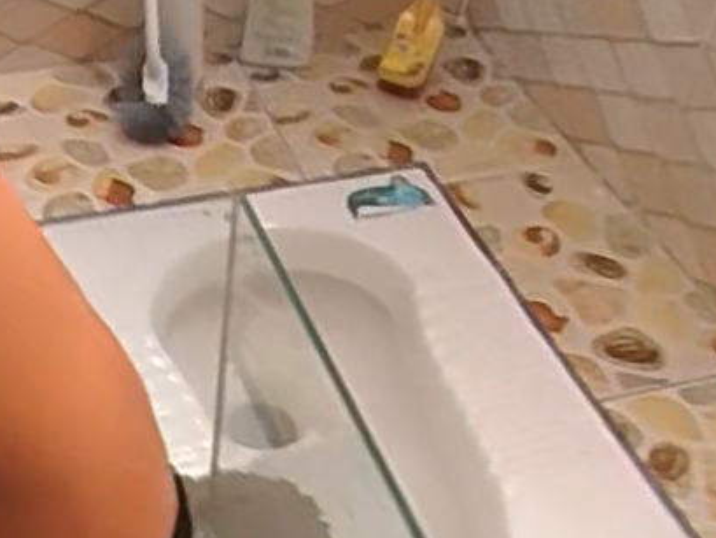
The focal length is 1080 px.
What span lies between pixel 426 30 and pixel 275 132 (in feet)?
0.69

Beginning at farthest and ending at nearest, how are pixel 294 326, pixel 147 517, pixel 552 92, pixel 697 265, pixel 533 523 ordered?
pixel 552 92 > pixel 697 265 > pixel 294 326 > pixel 533 523 > pixel 147 517

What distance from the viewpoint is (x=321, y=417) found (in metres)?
1.02

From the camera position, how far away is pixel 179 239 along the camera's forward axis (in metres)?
1.07

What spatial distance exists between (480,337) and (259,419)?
0.23 meters

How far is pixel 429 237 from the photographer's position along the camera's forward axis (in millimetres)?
1071

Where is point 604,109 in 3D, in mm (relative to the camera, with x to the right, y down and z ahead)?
(248, -162, 1148)

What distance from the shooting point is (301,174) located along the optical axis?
111.0 centimetres

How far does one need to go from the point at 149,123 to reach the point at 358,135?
0.22 m

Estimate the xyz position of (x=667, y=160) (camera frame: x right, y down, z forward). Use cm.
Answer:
(28.8, -10.2, 107.0)

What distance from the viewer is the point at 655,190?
3.588 feet

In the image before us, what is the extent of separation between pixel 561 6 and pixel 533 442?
20.79 inches

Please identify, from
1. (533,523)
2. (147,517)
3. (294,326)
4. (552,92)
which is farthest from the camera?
(552,92)

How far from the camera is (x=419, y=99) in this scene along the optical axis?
124.3cm

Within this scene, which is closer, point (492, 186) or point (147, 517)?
point (147, 517)

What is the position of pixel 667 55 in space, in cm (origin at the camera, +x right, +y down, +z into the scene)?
(28.3, -19.7, 105.5)

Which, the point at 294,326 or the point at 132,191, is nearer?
the point at 294,326

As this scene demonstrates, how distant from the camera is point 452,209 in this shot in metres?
1.10

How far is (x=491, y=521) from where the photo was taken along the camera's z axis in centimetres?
83.9

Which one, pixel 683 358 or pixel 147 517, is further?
pixel 683 358

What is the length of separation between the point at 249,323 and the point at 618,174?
42.4cm

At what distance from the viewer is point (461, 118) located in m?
1.25

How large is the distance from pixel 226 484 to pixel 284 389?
0.21 meters
